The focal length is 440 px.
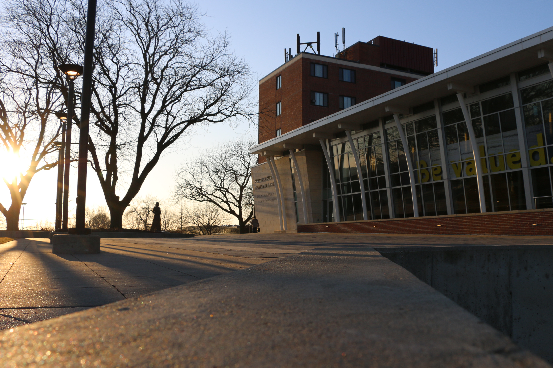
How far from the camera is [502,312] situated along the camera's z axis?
7.62m

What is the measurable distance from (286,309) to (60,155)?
992 inches

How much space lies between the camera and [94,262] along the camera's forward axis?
7.81 m

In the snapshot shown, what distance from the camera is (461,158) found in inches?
941

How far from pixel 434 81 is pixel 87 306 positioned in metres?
21.6

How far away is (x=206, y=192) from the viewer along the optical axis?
175 ft

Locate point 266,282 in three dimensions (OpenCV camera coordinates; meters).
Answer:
(-0.08, 0.80, 3.54)

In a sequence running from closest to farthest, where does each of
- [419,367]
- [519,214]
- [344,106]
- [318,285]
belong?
[419,367]
[318,285]
[519,214]
[344,106]

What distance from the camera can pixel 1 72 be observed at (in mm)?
25715

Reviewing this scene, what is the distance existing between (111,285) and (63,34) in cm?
2449

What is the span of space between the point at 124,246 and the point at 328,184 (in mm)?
24391

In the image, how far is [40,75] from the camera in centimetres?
2574

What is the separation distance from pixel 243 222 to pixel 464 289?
157ft

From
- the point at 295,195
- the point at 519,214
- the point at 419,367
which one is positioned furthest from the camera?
the point at 295,195

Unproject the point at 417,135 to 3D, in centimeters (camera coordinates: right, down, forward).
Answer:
(875, -299, 2663)

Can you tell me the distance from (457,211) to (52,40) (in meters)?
24.9

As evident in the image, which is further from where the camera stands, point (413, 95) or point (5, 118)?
point (5, 118)

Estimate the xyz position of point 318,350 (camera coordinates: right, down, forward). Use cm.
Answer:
(17, 65, 171)

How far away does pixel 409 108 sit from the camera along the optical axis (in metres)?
26.8

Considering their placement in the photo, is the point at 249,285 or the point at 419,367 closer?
the point at 419,367

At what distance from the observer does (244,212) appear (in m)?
55.3

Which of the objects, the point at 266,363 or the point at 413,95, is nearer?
the point at 266,363

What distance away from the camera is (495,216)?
18691 mm
